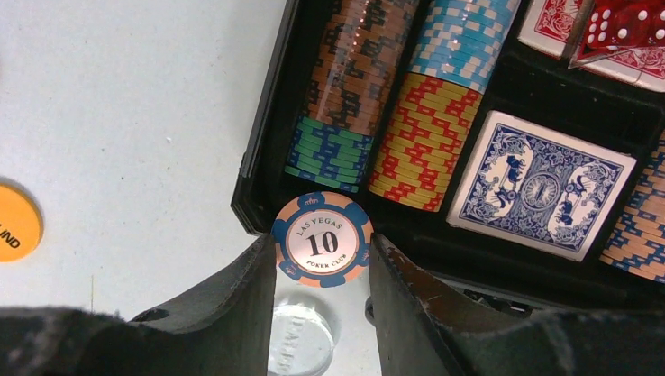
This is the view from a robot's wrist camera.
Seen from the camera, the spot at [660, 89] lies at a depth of 21 cm.
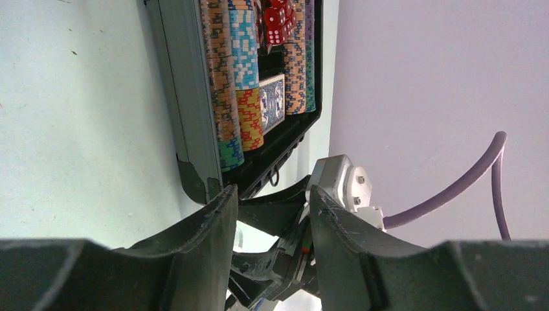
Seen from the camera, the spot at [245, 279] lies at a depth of 25 cm.
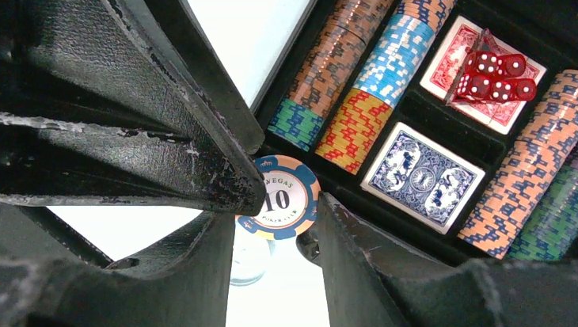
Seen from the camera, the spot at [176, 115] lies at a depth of 9 cm.
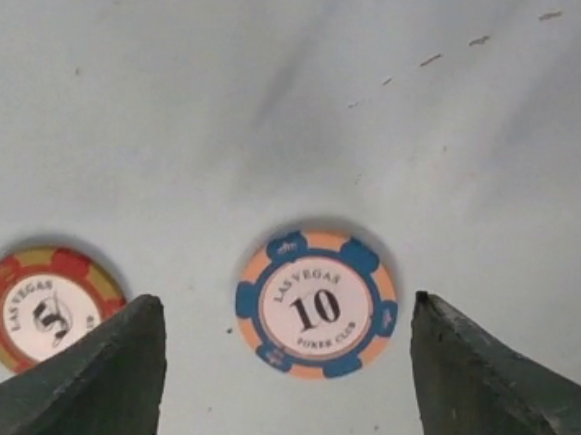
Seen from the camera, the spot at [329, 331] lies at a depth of 18 cm.
